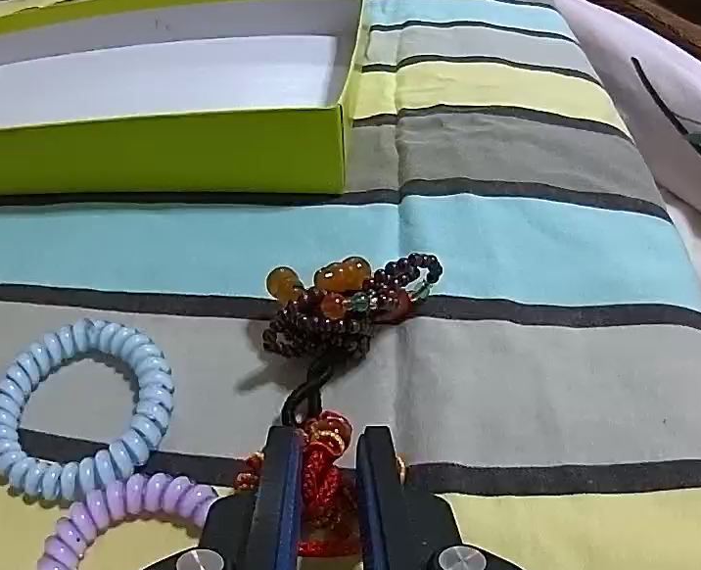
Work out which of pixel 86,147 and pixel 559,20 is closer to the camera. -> pixel 86,147
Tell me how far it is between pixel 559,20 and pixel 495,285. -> 23.7 cm
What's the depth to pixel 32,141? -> 19.1 cm
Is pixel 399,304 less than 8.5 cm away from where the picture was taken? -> nope
